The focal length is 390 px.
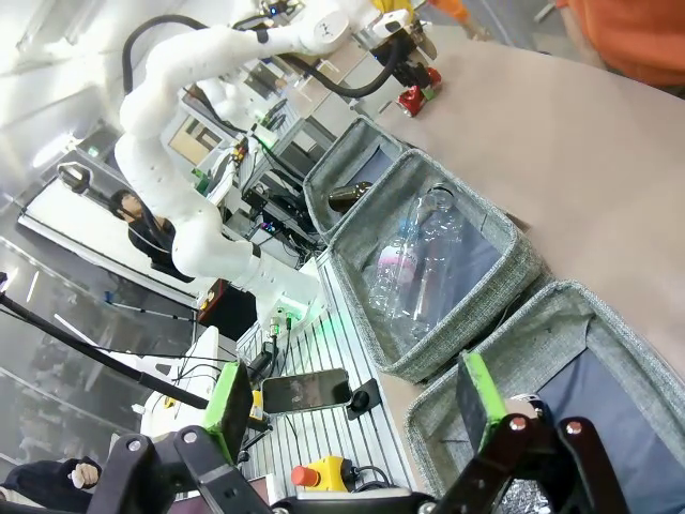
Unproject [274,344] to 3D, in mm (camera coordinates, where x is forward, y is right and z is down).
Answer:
(990, -179, 208)

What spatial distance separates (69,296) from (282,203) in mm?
2299

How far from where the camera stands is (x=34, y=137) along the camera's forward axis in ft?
9.068

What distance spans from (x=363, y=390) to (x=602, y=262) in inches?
20.07

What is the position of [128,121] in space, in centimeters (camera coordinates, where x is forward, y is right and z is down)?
(60.3, -39.1, -26.1)

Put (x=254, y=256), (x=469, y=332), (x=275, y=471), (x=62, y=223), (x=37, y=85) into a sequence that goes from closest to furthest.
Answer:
1. (x=469, y=332)
2. (x=275, y=471)
3. (x=254, y=256)
4. (x=37, y=85)
5. (x=62, y=223)

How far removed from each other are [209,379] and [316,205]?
1.811 ft

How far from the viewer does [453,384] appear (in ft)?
1.194

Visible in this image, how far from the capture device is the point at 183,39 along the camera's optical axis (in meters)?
0.605

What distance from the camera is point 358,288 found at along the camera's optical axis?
584mm

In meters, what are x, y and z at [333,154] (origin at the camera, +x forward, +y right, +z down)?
(0.891, -0.023, -0.259)

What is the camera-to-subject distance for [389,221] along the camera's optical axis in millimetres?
639

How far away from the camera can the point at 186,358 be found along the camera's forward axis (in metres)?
1.142

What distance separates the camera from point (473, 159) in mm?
620

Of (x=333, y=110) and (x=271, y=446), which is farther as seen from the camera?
(x=333, y=110)

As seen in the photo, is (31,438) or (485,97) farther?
(31,438)

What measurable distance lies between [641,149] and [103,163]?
5448 mm

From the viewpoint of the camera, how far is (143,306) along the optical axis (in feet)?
11.790

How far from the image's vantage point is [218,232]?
86.6 centimetres

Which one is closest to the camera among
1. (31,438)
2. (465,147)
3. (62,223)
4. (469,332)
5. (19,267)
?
(469,332)

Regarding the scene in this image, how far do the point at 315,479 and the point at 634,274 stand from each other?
0.580 meters

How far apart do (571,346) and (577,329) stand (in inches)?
0.73

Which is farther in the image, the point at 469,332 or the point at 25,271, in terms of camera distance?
the point at 25,271
